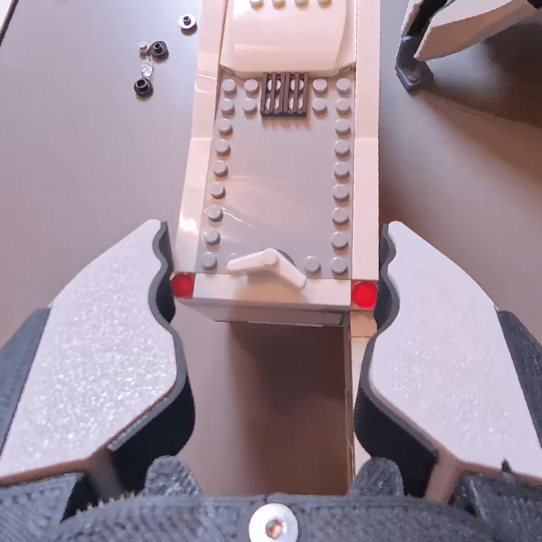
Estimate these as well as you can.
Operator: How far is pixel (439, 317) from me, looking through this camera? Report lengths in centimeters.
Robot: 8.8 centimeters.
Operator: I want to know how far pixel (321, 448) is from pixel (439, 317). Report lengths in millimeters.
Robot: ~118 millimeters
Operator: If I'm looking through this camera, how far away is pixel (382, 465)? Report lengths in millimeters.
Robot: Roughly 61 millimeters from the viewpoint.
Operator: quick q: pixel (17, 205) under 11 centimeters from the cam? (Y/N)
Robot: N
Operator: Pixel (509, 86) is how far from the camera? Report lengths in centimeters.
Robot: It's 21.5 centimeters away.
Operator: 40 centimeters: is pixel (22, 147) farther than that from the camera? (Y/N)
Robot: N
